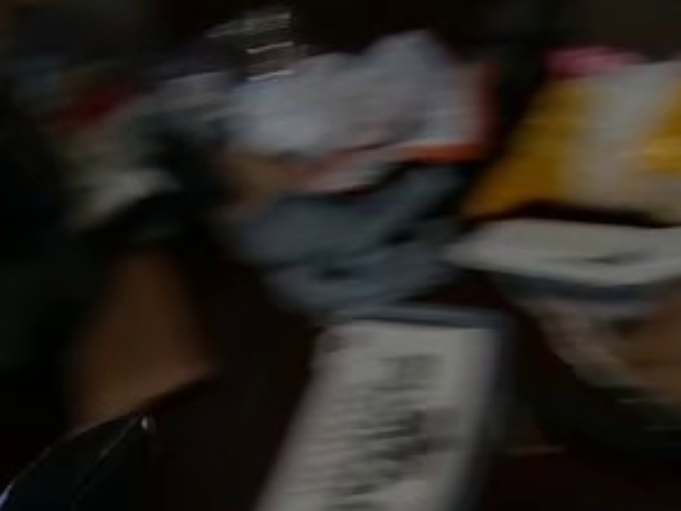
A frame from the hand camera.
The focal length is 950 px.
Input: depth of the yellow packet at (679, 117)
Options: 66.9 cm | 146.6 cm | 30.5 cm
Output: 30.5 cm
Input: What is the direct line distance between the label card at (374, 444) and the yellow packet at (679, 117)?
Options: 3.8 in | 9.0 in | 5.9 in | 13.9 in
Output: 5.9 in
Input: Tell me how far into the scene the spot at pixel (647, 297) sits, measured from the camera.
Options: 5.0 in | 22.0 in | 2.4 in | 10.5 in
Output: 10.5 in
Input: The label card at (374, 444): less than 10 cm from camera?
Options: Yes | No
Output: No
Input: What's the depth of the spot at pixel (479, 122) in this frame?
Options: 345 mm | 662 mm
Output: 345 mm
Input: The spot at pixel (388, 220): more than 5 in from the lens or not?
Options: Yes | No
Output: Yes
